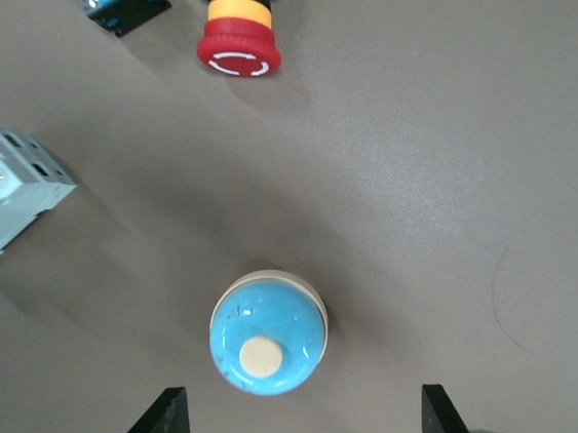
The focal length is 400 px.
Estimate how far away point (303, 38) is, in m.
0.200
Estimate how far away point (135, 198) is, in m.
0.212
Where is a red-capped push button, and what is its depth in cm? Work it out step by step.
Pixel: (236, 46)
Opposite edges: (197, 47), (275, 47)
Apparent span = 275 − 197 = 78 px
Actual span ≈ 3.4 cm
Depth = focal length × actual span ÷ apparent span = 400 × 3.4 ÷ 78 = 17.4 cm
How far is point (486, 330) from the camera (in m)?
0.229
